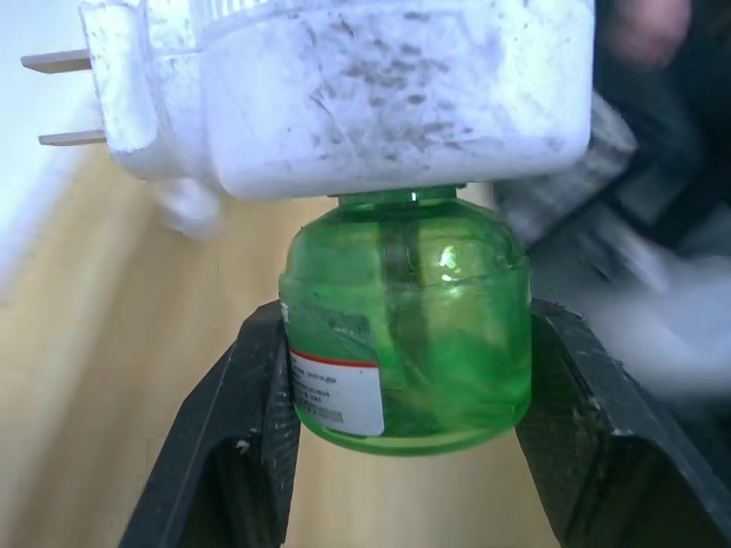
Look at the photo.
Check whether the distance from the camera to the green bottle seen at (406, 321) exceeds 30 millimetres. Write 1 for yes and 0 for no.

1

Please tell me whether the spot at pixel (478, 369) or the spot at pixel (69, 223) is farther from the camera.

The spot at pixel (69, 223).

What's the depth to the spot at pixel (416, 338)? Roughly is fine. Say it as you would aloud.

Sixty-two millimetres.

